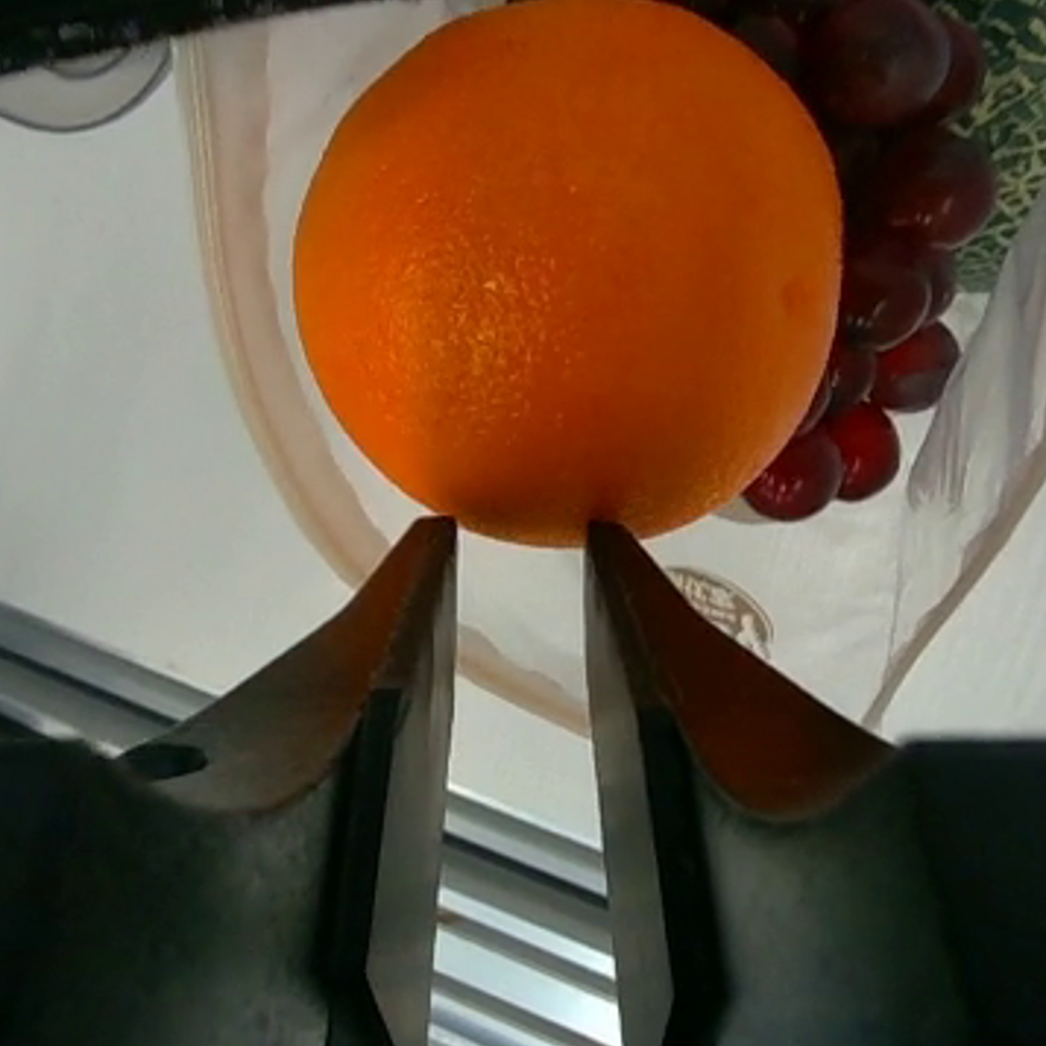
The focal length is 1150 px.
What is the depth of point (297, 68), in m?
0.37
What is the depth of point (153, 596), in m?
0.44
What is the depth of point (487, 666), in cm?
40.6
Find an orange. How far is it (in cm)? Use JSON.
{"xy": [564, 265], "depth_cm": 13.0}
